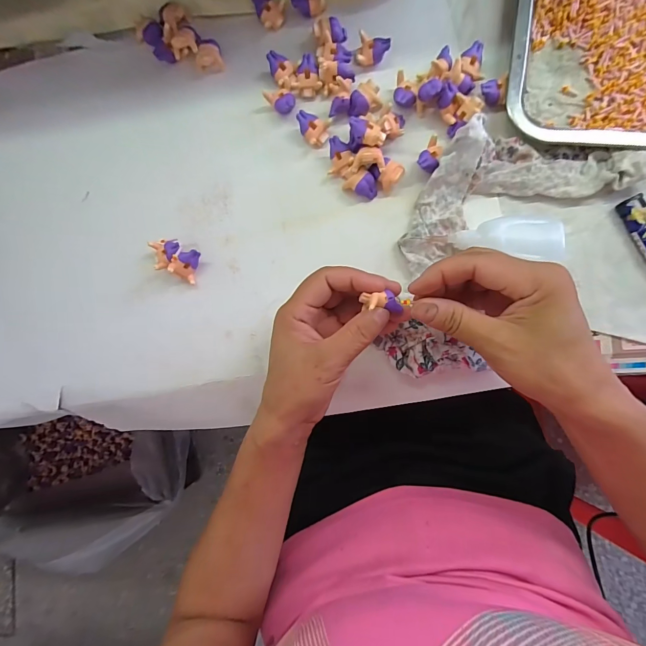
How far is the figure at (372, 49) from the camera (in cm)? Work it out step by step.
Endpoints: (376, 37), (368, 68)
Physical size ≈ 2.8 cm
Apparent size = √((376 - 368)² + (68 - 37)²) = 32 px
Focal length ≈ 350 px
Distance from the camera = focal length · physical size / apparent size = 350 · 2.8 / 32 = 30.6 cm
